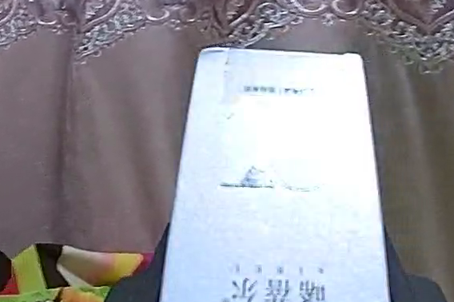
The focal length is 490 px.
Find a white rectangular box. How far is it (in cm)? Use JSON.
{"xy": [273, 240], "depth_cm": 8.9}
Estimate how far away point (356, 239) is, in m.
0.089
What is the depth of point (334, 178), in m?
0.097
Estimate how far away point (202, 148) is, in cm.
10.1
